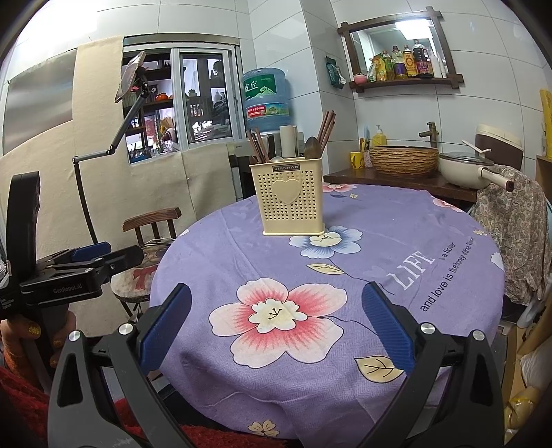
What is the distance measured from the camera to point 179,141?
106.8 cm

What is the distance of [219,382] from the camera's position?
17.1 cm

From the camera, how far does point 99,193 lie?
79.4cm

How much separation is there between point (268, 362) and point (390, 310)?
0.15 meters

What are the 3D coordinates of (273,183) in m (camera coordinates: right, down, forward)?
(-0.005, -0.077, 0.413)

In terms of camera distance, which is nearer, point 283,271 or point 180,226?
point 283,271

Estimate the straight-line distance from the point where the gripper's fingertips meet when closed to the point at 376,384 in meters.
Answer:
0.14

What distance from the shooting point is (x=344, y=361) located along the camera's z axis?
15.7cm

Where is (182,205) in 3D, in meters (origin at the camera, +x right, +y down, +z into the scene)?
(-0.531, -0.099, 1.130)

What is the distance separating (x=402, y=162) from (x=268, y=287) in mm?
845

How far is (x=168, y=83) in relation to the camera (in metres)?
1.07

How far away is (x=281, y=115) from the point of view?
1.09 meters

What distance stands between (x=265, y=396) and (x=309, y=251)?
0.865ft

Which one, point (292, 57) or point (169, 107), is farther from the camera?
point (169, 107)

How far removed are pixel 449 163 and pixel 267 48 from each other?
4.334 ft

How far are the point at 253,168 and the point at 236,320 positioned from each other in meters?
0.28

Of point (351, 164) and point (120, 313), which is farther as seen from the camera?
point (351, 164)

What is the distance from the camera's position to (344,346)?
6.82 inches

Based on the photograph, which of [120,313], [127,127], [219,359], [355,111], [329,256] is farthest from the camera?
[355,111]

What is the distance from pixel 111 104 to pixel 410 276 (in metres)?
1.32

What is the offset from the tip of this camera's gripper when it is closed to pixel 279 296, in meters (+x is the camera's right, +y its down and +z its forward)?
(0.005, 0.063, 0.144)

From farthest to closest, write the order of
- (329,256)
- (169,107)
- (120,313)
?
(169,107), (120,313), (329,256)

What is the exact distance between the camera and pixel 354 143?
4.239ft

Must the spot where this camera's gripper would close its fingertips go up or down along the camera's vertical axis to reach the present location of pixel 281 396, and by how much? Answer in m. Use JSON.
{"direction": "down", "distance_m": 0.117}

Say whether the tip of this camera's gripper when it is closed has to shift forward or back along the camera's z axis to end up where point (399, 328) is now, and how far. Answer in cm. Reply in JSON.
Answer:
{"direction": "back", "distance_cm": 6.3}

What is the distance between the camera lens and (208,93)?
3.869ft

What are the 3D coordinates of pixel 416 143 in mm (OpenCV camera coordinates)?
(862, -482, 1027)
